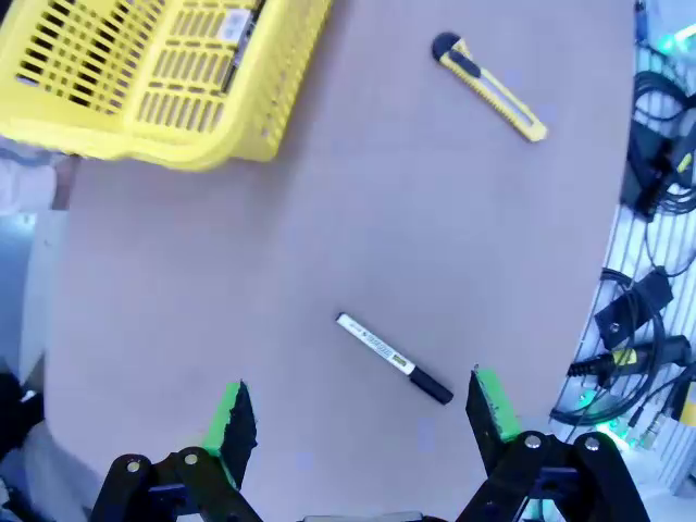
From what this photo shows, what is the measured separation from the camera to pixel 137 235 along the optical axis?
0.381 m

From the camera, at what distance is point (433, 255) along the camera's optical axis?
0.361m

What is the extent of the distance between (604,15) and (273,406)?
0.589m

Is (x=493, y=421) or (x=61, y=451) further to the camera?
(x=61, y=451)

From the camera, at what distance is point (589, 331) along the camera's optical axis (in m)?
0.488

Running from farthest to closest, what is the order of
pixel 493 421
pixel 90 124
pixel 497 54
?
pixel 497 54
pixel 90 124
pixel 493 421

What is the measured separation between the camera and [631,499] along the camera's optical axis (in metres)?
0.063

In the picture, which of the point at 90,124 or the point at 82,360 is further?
the point at 82,360

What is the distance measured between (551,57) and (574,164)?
0.122m

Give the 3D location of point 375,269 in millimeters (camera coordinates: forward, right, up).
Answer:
(365, 27, -4)

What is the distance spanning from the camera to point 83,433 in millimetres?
402

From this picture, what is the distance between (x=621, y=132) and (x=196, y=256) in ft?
1.553

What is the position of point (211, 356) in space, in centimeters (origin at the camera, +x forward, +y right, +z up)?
(38.1, -13.8, -9.4)

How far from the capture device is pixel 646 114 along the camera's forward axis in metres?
0.463

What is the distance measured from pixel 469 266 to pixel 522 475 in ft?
0.959

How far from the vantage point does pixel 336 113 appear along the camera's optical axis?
361mm

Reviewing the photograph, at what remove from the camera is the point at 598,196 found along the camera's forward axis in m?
0.345

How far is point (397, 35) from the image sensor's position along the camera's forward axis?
352mm

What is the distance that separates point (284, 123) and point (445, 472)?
38.7 centimetres

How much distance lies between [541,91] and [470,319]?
245 millimetres

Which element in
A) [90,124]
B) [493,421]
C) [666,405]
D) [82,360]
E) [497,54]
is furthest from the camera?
[666,405]

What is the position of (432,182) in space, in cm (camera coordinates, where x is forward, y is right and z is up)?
(35.8, 8.1, 7.7)

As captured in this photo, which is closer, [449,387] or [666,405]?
[449,387]
